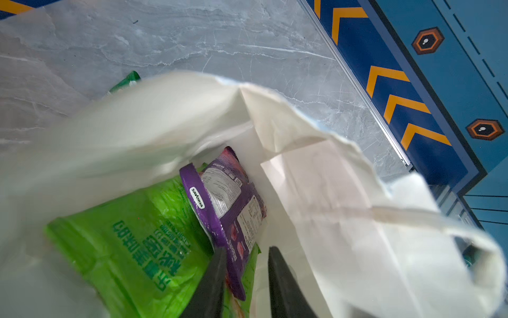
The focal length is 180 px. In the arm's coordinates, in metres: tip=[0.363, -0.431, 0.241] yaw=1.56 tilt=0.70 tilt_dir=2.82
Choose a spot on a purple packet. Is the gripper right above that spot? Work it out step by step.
Purple packet: pixel (223, 215)
Where the gripper would land: (232, 240)
Error right in the image ≈ -0.008 m
Error up in the image ≈ 0.017 m
Image right, in the arm's axes = (cos(yaw), sin(yaw)) = (cos(1.56), sin(1.56)) = (0.011, 1.000)
Image up, in the arm's axes = (-sin(yaw), cos(yaw)) = (-1.000, 0.011)
Move = error right × image right + error up × image up = -0.008 × (0.011, 1.000) + 0.017 × (-1.000, 0.011) = (-0.017, -0.008) m
Goal = tip + move = (0.363, -0.431) + (-0.017, -0.008) = (0.346, -0.439) m
Length of the move = √((-0.017)² + (-0.008)²) = 0.019 m
Lined up (within 0.02 m)? 0.019 < 0.02, so yes
